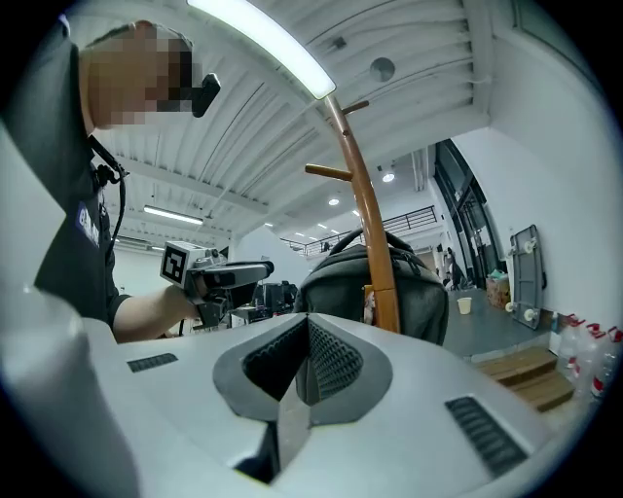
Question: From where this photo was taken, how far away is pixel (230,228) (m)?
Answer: That's 3.708 metres.

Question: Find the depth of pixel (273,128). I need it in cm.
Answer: It's about 137.2 centimetres away.

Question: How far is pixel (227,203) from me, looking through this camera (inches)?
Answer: The depth is 103.3 inches.

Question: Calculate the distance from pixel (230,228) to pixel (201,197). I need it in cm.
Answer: Close to 146.0 centimetres.

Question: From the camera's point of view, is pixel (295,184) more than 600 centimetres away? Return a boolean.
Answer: false

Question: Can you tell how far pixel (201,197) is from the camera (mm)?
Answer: About 2314 millimetres.

